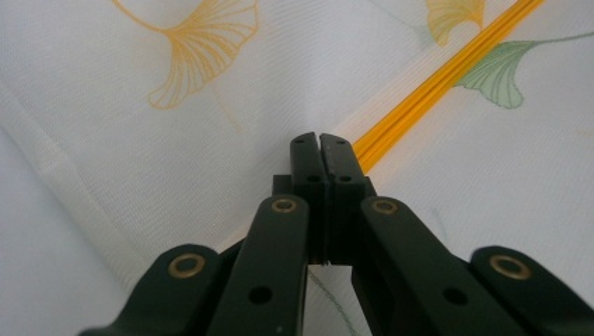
The camera's distance to the point at [210, 90] comes out to 4.8 in.
Seen from the camera, the point at [49, 21] lies at a depth of 4.6 in.
Seen from the camera, the point at [143, 42] lies at a depth of 4.7 in.
Seen from the camera, the point at [147, 116] lies at a depth of 4.6 in.
The camera is separated from the point at [224, 167] by 4.6 in.
From where the picture was taken, the point at [406, 153] is about 5.1 in away.
